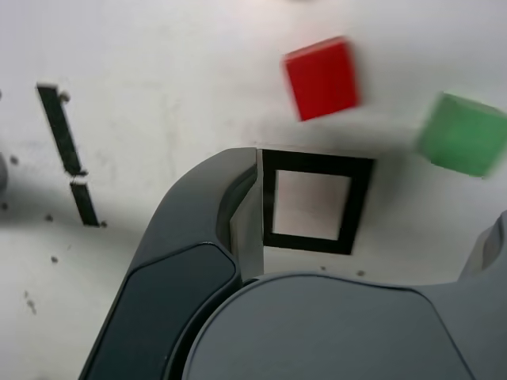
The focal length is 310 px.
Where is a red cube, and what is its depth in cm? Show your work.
Location: (322, 77)
Edges: (313, 45), (333, 113)
Apparent span = √((333 - 313)² + (113 - 45)²) = 71 px
Actual span ≈ 4.6 cm
Distance from the camera = focal length × actual span / apparent span = 310 × 4.6 / 71 = 20.1 cm
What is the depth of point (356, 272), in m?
0.320
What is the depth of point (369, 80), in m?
0.223
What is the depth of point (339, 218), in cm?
28.7
